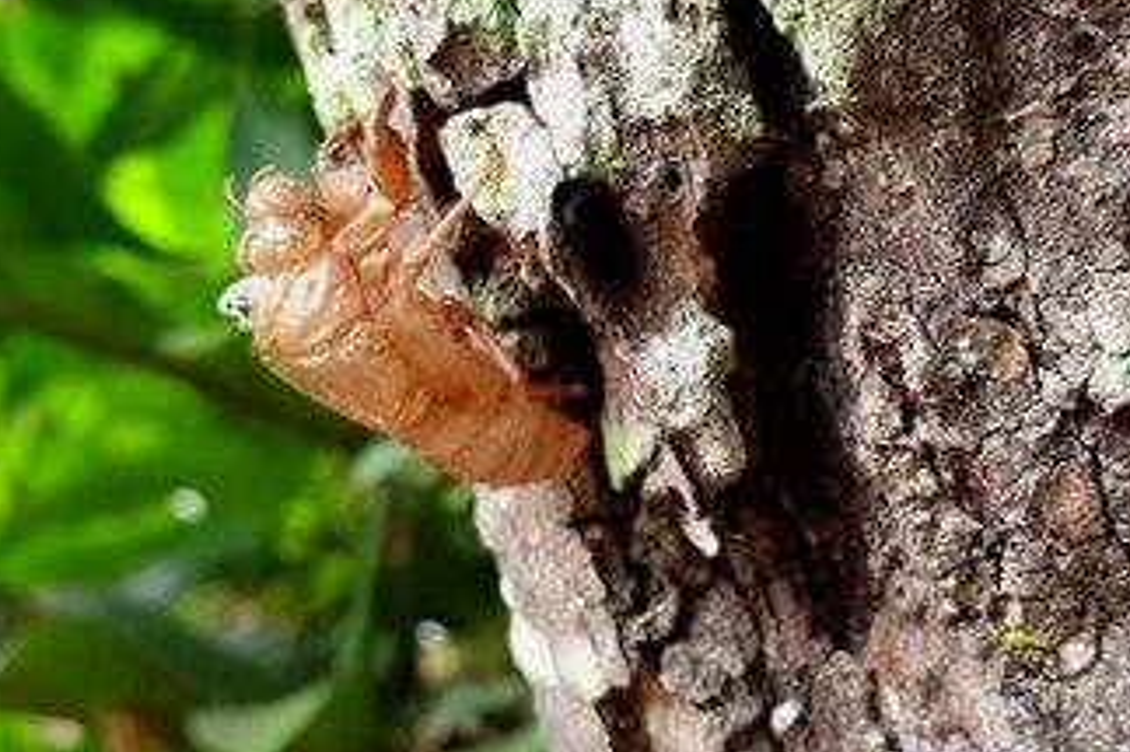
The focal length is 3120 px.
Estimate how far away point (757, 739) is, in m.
0.207
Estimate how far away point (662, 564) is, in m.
0.205
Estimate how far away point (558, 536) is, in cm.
20.9
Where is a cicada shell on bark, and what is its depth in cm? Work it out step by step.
Location: (386, 316)
Endpoints: (267, 169), (523, 484)
Size in pixels = √((523 − 267)² + (484 − 169)²) = 406 px
Real size ≈ 2.8 cm
Depth = focal length × real size / size in pixels = 3120 × 2.8 / 406 = 21.5 cm
